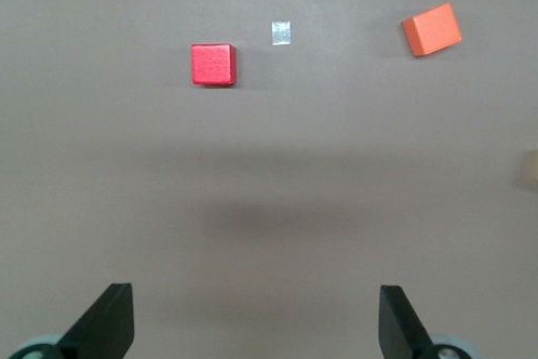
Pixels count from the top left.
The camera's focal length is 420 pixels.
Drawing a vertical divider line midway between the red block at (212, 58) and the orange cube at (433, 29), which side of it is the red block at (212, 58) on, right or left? Left.
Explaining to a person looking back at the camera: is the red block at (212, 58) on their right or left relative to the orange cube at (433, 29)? Right.
